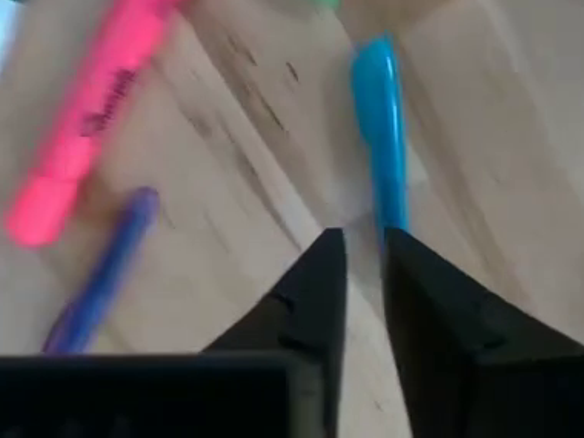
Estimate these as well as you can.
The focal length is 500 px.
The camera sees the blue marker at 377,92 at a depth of 0.17 metres.
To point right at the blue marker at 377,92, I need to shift 0.01 metres to the right and 0.02 metres up.
